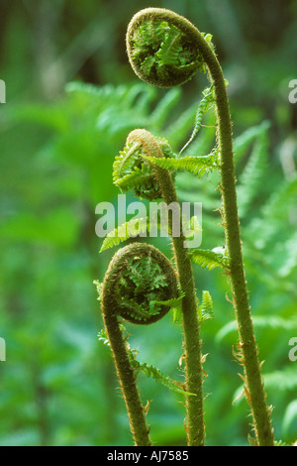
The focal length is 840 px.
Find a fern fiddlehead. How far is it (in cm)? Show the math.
Pixel: (170, 67)
Opposite edges: (164, 11), (271, 442)
Size in the image = sqrt((271 - 164)^2 + (442 - 11)^2) = 444 px
Real size ≈ 23.1 cm
Distance = focal length * real size / size in the image = 840 * 23.1 / 444 = 43.7 cm
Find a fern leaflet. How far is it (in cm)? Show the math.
Pixel: (208, 259)
Opposite edges: (188, 254), (229, 263)
Size in the image = sqrt((229 - 188)^2 + (263 - 254)^2) = 42 px
Real size ≈ 2.2 cm
Distance = focal length * real size / size in the image = 840 * 2.2 / 42 = 44.0 cm
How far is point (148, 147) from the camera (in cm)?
43.6
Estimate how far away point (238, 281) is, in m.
0.436
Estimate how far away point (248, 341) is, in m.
0.436
